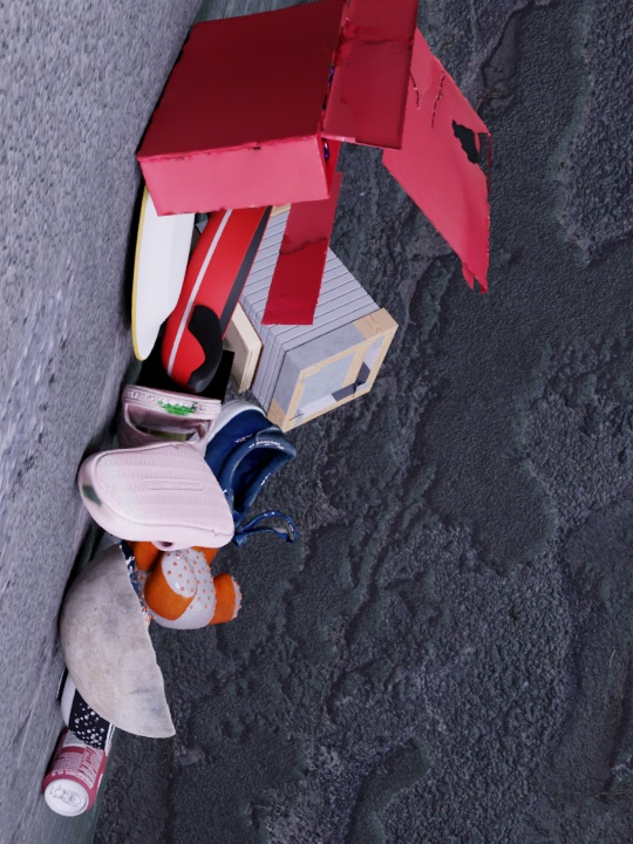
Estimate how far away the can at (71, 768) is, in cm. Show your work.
Opposite edges: (85, 743), (59, 815)
Physical span across the line of sight ≈ 9.0 cm
Span in pixels = √((85 - 59)² + (815 - 743)²) = 77 px
Focal length ≈ 1080 px
Distance from the camera = focal length × physical span / span in pixels = 1080 × 9.0 / 77 = 126.2 cm
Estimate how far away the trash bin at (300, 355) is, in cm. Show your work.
Opposite edges: (249, 270), (370, 390)
Physical span across the line of sight ≈ 21.6 cm
Span in pixels = √((370 - 249)² + (390 - 270)²) = 170 px
Distance from the camera = focal length × physical span / span in pixels = 1080 × 21.6 / 170 = 137.2 cm
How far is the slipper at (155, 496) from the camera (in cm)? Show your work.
Opposite edges: (80, 496), (225, 496)
Physical span across the line of sight ≈ 12.7 cm
Span in pixels = 225 - 80 = 145 px
Distance from the camera = focal length × physical span / span in pixels = 1080 × 12.7 / 145 = 94.6 cm
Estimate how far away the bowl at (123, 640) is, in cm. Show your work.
Opposite edges: (108, 547), (149, 738)
Physical span across the line of sight ≈ 17.8 cm
Span in pixels = √((149 - 108)² + (738 - 547)²) = 195 px
Distance from the camera = focal length × physical span / span in pixels = 1080 × 17.8 / 195 = 98.6 cm
